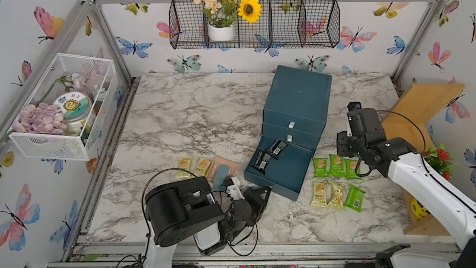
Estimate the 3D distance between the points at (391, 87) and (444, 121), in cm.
27.4
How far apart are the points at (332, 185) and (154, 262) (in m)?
0.562
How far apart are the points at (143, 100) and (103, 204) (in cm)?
42.9
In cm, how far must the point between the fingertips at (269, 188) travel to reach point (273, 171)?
7.8
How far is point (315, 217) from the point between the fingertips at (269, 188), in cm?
16.4
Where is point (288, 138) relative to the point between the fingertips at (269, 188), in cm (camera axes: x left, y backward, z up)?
-6.1, -1.7, 15.7
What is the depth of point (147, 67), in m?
1.232
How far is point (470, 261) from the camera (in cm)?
41.5
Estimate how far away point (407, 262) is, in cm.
60.1
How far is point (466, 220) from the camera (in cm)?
43.7
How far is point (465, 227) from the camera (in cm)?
43.3
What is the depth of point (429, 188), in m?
0.497
